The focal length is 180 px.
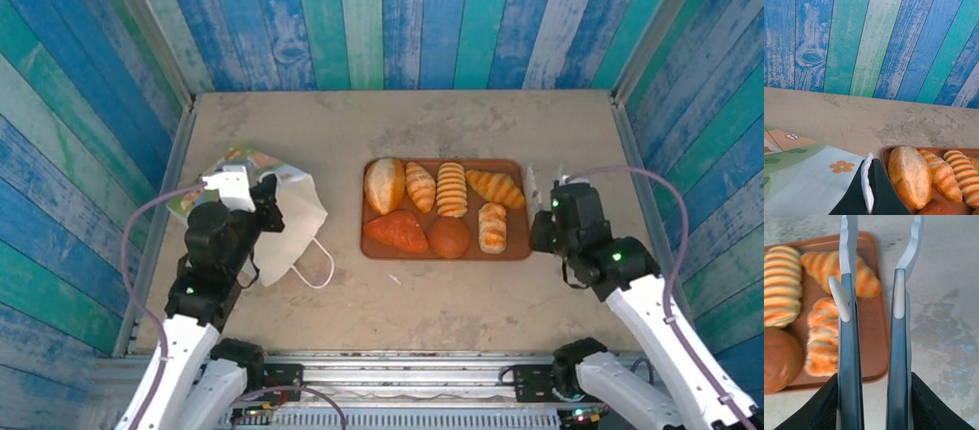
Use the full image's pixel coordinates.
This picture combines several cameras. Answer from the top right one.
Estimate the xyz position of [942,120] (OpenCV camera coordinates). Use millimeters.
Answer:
(266, 49, 657)

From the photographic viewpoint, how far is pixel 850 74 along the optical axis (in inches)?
24.00

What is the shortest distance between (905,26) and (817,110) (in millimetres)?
379

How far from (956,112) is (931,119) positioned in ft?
0.54

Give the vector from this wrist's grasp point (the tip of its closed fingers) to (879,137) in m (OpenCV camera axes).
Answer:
(0.024, 0.053, 0.407)

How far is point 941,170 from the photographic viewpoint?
402 millimetres

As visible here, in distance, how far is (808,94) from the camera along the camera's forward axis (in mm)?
574

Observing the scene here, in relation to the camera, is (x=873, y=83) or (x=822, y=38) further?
(x=873, y=83)

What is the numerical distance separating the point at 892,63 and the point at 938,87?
244 mm

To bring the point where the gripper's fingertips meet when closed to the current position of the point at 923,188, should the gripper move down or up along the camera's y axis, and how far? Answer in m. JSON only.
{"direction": "down", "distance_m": 0.131}

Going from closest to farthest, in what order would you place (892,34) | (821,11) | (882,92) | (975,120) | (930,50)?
(821,11), (892,34), (930,50), (882,92), (975,120)

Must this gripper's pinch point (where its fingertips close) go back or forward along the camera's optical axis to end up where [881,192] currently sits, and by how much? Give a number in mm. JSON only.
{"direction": "back", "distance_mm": 35}

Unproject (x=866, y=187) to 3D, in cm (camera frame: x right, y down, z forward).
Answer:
(-0.2, 3.0, 6.5)

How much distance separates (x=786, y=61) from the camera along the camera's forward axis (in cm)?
53.5

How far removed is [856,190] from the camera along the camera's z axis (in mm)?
63

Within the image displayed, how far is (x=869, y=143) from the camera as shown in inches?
18.69

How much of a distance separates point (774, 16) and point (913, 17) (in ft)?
1.31

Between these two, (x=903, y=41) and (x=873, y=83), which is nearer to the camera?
(x=903, y=41)

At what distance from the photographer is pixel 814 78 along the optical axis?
58.8cm

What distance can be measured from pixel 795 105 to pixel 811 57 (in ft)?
0.52

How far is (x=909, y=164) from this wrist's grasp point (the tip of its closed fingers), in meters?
0.30

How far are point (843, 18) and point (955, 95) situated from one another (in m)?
0.57

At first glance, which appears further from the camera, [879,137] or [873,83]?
[873,83]

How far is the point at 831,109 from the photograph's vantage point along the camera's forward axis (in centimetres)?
54.3

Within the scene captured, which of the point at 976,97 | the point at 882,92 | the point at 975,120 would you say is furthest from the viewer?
the point at 976,97

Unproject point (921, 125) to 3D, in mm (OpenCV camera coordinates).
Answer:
(168, 63, 596)

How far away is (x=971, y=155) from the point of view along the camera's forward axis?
53.7 centimetres
